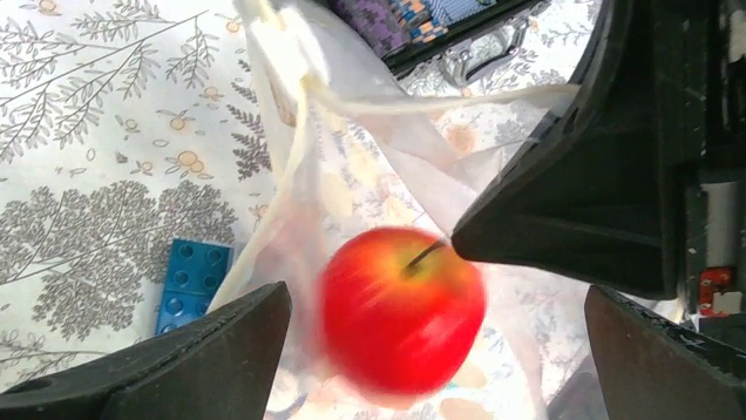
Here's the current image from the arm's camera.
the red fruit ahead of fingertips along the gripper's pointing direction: 3.9 centimetres.
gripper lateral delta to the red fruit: 1.4 centimetres to the left.
